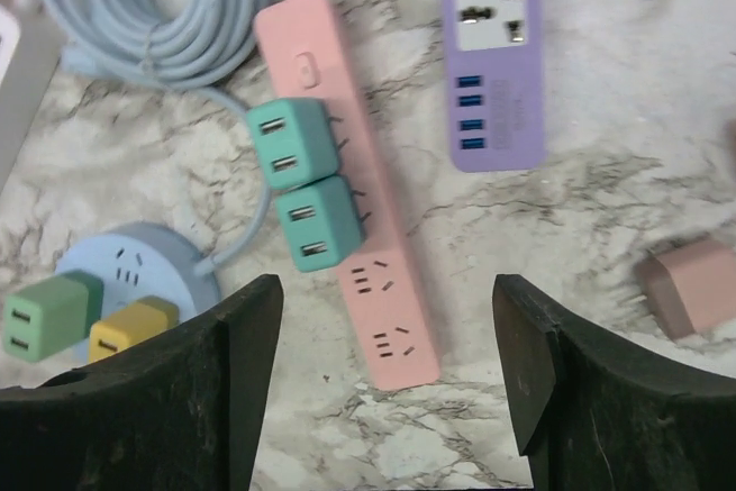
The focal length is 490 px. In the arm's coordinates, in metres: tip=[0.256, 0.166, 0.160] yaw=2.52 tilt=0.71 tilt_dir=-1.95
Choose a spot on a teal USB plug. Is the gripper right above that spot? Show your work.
Teal USB plug: pixel (317, 209)
Going straight down, the gripper lands at: (447, 209)
Offset right in the image ≈ -0.052 m
Offset up in the image ≈ 0.011 m
Image right, in the arm's axes = (cos(yaw), sin(yaw)) = (cos(2.52), sin(2.52)) = (-0.813, 0.582)
Image up, in the arm's axes = (-sin(yaw), cos(yaw)) = (-0.582, -0.813)
Move = offset right * image right + offset up * image up = -0.052 * (-0.813, 0.582) + 0.011 * (-0.582, -0.813) = (0.036, -0.039) m
New position = tip + move = (0.256, 0.166) + (0.036, -0.039) = (0.292, 0.127) m
Distance to move = sqrt(0.036^2 + (-0.039)^2) = 0.053 m
Lined up (within 0.02 m)? 0.053 >= 0.02, so no
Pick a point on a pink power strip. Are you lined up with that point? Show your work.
Pink power strip: pixel (300, 35)
Going straight down, the gripper lands at: (447, 209)
Offset right in the image ≈ -0.075 m
Offset up in the image ≈ 0.096 m
Image right, in the arm's axes = (cos(yaw), sin(yaw)) = (cos(2.52), sin(2.52)) = (-0.813, 0.582)
Image up, in the arm's axes = (-sin(yaw), cos(yaw)) = (-0.582, -0.813)
Move = offset right * image right + offset up * image up = -0.075 * (-0.813, 0.582) + 0.096 * (-0.582, -0.813) = (0.005, -0.122) m
New position = tip + move = (0.256, 0.166) + (0.005, -0.122) = (0.261, 0.044) m
Distance to move = sqrt(0.005^2 + (-0.122)^2) = 0.122 m
Lined up (within 0.02 m)? 0.122 >= 0.02, so no
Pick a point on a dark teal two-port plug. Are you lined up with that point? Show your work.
Dark teal two-port plug: pixel (293, 137)
Going straight down, the gripper lands at: (447, 209)
Offset right in the image ≈ -0.062 m
Offset up in the image ≈ 0.043 m
Image right, in the arm's axes = (cos(yaw), sin(yaw)) = (cos(2.52), sin(2.52)) = (-0.813, 0.582)
Image up, in the arm's axes = (-sin(yaw), cos(yaw)) = (-0.582, -0.813)
Move = offset right * image right + offset up * image up = -0.062 * (-0.813, 0.582) + 0.043 * (-0.582, -0.813) = (0.025, -0.071) m
New position = tip + move = (0.256, 0.166) + (0.025, -0.071) = (0.281, 0.095) m
Distance to move = sqrt(0.025^2 + (-0.071)^2) = 0.075 m
Lined up (within 0.02 m)? 0.075 >= 0.02, so no
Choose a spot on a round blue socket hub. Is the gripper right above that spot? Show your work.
Round blue socket hub: pixel (141, 257)
Going straight down, the gripper lands at: (447, 209)
Offset right in the image ≈ -0.189 m
Offset up in the image ≈ -0.031 m
Image right, in the arm's axes = (cos(yaw), sin(yaw)) = (cos(2.52), sin(2.52)) = (-0.813, 0.582)
Image up, in the arm's axes = (-sin(yaw), cos(yaw)) = (-0.582, -0.813)
Move = offset right * image right + offset up * image up = -0.189 * (-0.813, 0.582) + (-0.031) * (-0.582, -0.813) = (0.172, -0.085) m
New position = tip + move = (0.256, 0.166) + (0.172, -0.085) = (0.428, 0.081) m
Distance to move = sqrt(0.172^2 + (-0.085)^2) = 0.192 m
Lined up (within 0.02 m)? 0.192 >= 0.02, so no
